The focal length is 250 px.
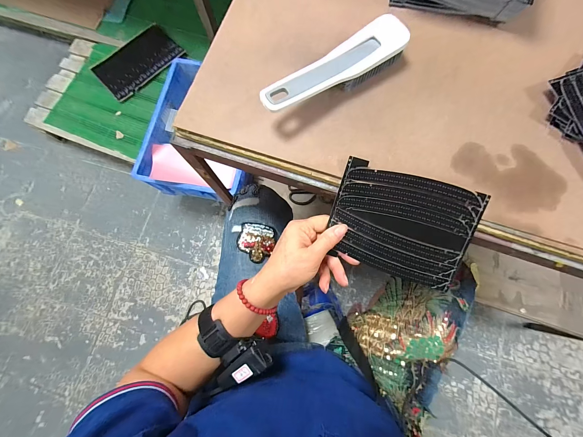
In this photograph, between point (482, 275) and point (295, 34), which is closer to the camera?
point (295, 34)

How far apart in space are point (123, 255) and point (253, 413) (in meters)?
1.084

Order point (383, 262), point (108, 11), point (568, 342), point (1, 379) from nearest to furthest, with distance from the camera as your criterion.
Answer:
point (383, 262) → point (568, 342) → point (1, 379) → point (108, 11)

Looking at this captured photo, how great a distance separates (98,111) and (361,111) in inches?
47.32

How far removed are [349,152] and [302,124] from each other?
6.7 centimetres

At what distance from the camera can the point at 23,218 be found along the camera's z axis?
113.0 cm

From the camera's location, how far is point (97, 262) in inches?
42.08

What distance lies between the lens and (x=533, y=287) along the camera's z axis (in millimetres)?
739

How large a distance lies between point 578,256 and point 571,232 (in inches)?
1.05

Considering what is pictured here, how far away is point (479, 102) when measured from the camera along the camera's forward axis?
0.322m

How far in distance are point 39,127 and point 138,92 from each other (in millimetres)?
430

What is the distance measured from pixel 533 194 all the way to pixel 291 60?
333 millimetres

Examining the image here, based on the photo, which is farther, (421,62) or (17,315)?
(17,315)

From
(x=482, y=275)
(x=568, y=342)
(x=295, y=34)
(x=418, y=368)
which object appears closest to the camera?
(x=295, y=34)

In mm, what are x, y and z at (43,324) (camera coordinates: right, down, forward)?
(-1035, 441, 1053)

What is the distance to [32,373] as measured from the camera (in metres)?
1.024

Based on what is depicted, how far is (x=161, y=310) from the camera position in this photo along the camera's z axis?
1.008 metres

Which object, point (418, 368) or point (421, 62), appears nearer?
point (421, 62)

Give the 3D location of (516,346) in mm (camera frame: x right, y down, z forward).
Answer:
(819, 466, 919)

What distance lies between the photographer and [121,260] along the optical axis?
3.524 feet

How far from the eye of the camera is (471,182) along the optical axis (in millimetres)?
291

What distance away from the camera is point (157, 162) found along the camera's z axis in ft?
2.836

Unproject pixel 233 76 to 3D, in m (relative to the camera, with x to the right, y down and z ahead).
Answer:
(-0.073, -0.178, 0.318)
